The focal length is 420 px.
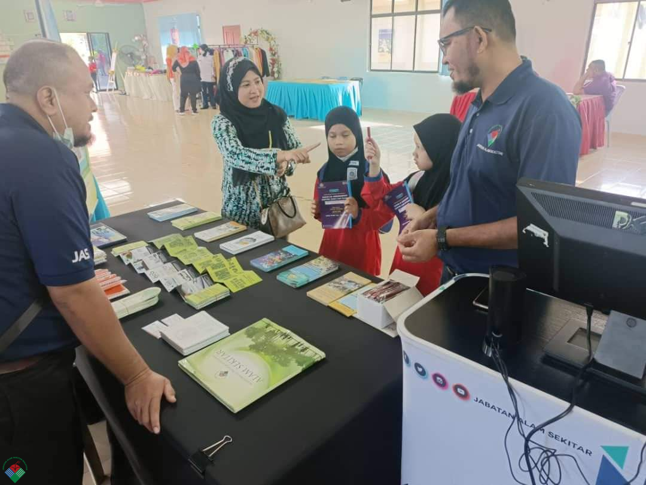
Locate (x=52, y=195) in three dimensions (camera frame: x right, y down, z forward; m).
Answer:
(-0.53, -0.09, 0.83)

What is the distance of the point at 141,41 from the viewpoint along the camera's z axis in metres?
17.2

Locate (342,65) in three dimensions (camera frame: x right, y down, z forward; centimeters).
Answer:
(50, -452, 1084)

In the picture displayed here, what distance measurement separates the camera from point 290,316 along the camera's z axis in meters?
1.28

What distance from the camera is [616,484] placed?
682 mm

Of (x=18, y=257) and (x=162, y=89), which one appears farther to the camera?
(x=162, y=89)

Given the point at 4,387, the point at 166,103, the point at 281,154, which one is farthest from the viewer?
the point at 166,103

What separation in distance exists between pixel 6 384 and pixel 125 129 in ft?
29.2

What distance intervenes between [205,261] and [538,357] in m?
1.16

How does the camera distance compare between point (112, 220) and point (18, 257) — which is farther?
point (112, 220)

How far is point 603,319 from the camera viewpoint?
935 mm

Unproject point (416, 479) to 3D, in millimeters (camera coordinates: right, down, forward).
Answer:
(223, 568, 1016)

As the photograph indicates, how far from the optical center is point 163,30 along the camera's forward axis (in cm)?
1645

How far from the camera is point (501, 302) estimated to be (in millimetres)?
799

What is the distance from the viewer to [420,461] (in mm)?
988

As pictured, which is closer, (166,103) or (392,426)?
(392,426)

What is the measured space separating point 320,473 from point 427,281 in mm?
1126

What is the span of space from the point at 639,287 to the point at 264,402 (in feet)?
2.49

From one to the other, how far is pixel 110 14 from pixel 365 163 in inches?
731

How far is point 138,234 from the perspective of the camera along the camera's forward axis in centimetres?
191

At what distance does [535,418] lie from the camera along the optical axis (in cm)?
74

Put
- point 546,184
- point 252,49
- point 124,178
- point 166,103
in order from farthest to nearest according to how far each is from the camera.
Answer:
point 166,103 → point 252,49 → point 124,178 → point 546,184

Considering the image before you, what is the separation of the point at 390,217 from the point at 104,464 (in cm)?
161
